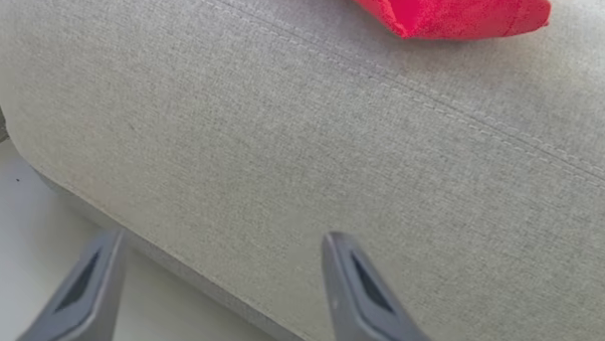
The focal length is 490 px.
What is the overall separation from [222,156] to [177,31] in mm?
85

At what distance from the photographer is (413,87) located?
0.974ft

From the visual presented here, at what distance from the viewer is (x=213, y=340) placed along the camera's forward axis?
475 millimetres

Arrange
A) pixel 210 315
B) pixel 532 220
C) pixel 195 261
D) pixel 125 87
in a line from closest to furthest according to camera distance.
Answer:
1. pixel 532 220
2. pixel 125 87
3. pixel 195 261
4. pixel 210 315

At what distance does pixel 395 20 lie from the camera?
0.28 meters

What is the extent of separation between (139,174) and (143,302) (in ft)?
0.59

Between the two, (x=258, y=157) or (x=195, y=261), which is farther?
(x=195, y=261)

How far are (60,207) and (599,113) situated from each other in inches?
19.72

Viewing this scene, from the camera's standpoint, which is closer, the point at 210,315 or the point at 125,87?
the point at 125,87

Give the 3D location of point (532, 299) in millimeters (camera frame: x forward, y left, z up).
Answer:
(301, -130, -74)

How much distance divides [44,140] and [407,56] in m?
0.30

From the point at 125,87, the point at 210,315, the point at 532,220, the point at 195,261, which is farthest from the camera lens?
the point at 210,315

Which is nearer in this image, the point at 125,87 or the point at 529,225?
the point at 529,225

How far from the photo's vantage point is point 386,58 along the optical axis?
0.30m

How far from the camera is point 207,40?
309 millimetres

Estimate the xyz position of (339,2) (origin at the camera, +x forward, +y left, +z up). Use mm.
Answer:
(312, -20, 100)

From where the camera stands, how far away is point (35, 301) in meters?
0.44

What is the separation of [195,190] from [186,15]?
0.393 ft

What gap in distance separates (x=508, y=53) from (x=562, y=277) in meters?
0.13

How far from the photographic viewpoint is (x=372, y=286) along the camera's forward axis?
0.09 metres

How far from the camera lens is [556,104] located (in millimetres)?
301

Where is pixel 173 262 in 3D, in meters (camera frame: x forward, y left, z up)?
(0.439, 0.119, -0.084)

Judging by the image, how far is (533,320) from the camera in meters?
0.31
